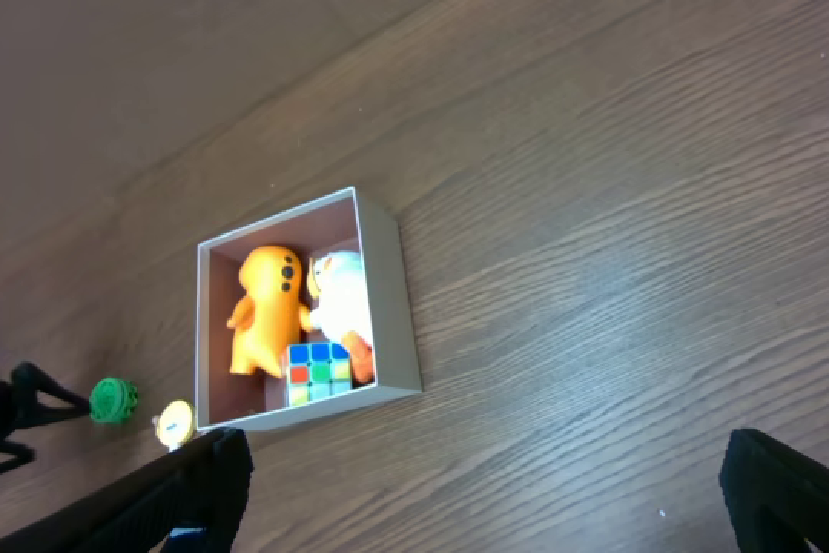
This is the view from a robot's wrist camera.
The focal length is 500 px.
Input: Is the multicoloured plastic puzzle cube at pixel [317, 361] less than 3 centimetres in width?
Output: No.
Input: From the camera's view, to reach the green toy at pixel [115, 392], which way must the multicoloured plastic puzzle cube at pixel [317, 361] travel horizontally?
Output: left
